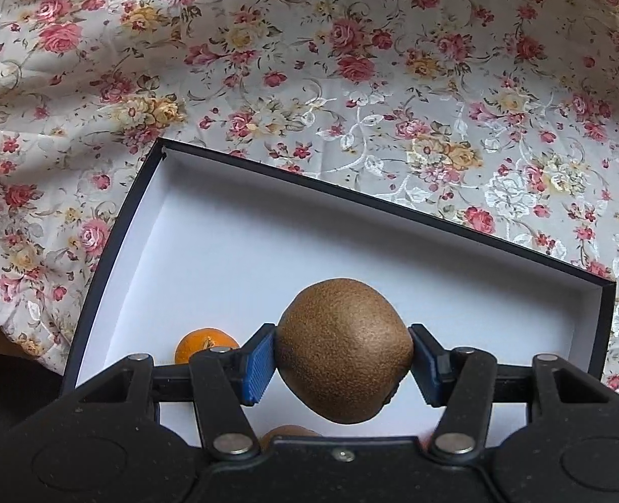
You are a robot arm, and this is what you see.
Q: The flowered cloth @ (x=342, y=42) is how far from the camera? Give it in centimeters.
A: 27.1 centimetres
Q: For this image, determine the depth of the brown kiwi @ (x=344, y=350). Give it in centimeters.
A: 11.9 centimetres
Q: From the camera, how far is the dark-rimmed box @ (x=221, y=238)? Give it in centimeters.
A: 25.4 centimetres
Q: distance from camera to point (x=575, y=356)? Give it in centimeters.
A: 20.1 centimetres
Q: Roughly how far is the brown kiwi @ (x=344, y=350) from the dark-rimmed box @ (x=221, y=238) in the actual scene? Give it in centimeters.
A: 15.8 centimetres
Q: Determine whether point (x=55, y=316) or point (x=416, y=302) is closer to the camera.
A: Point (x=416, y=302)
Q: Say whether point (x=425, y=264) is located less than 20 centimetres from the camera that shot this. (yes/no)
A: No
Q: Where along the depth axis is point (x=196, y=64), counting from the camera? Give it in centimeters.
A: 25.8 centimetres
